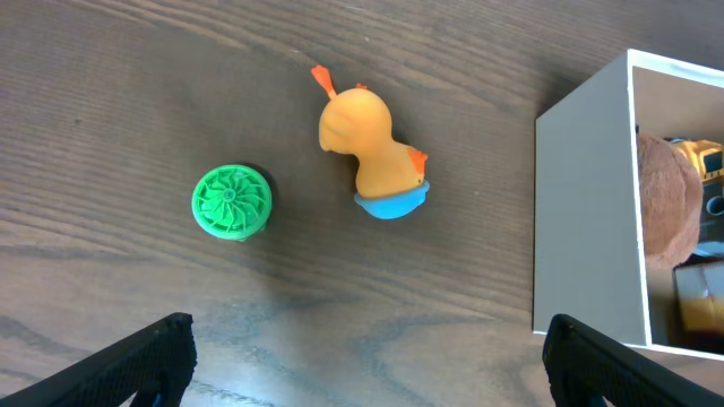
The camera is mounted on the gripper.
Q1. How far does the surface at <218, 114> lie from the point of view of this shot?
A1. 28.6cm

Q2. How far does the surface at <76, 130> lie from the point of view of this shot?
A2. 26.5cm

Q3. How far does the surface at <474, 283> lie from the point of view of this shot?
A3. 28.7cm

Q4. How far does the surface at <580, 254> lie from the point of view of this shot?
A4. 24.3cm

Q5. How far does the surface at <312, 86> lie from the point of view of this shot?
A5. 30.5cm

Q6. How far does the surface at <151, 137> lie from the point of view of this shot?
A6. 27.3cm

